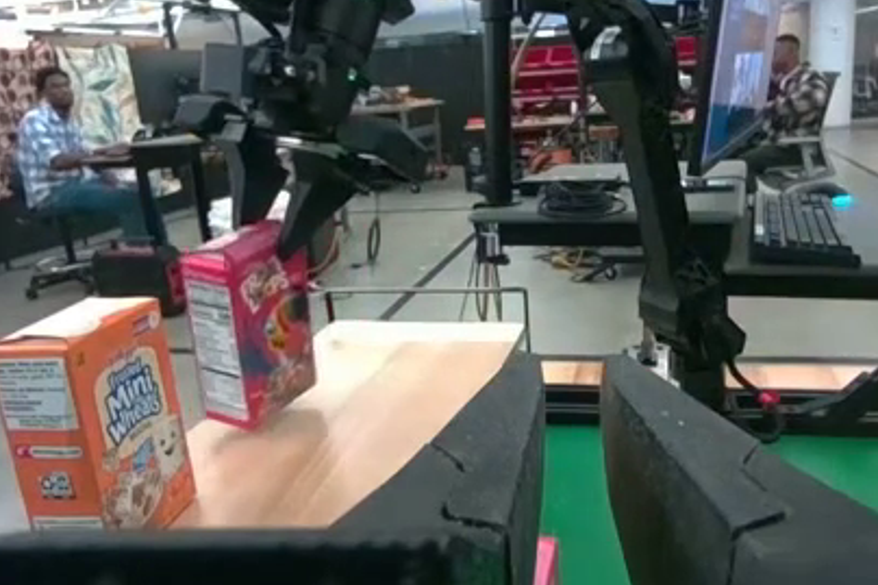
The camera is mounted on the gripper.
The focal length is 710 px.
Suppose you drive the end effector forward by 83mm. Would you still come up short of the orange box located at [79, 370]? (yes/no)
yes
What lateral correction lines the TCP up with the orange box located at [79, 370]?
About 0.207m to the left.
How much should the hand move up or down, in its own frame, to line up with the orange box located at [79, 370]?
Shift 0.100m down.
